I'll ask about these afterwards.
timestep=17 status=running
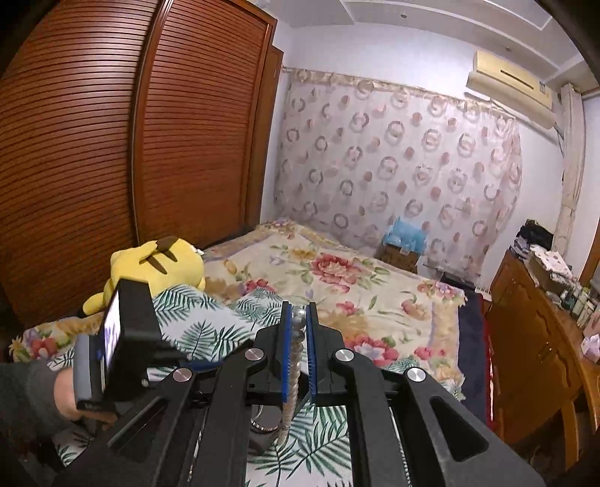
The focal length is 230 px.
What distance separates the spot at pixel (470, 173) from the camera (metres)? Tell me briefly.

About 1.43 m.

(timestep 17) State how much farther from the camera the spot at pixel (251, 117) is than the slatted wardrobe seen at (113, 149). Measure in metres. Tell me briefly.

About 0.55 m further away.

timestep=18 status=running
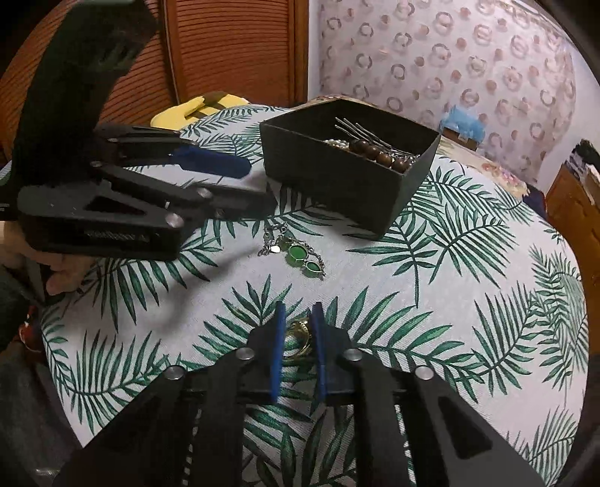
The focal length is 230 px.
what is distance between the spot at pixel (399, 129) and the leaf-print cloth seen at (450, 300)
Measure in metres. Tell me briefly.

Approximately 0.18 m.

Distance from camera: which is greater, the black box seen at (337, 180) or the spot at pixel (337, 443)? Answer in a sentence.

The more distant is the black box seen at (337, 180).

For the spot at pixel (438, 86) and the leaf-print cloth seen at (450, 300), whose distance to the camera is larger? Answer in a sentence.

I'd go with the spot at pixel (438, 86).

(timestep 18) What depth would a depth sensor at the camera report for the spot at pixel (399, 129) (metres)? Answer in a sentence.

I'd say 0.20 m.

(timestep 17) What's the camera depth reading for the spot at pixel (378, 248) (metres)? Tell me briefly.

Maybe 2.06 m.

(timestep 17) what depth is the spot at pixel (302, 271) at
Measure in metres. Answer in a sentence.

It's 1.15 m away.

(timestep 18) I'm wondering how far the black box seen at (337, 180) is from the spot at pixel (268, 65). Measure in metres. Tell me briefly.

Roughly 1.18 m.

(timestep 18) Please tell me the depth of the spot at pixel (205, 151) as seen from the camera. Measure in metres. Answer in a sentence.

It's 0.14 m away.

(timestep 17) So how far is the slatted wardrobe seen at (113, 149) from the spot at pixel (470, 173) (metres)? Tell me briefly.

Close to 2.28 m.

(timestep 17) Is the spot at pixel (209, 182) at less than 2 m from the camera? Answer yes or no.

yes

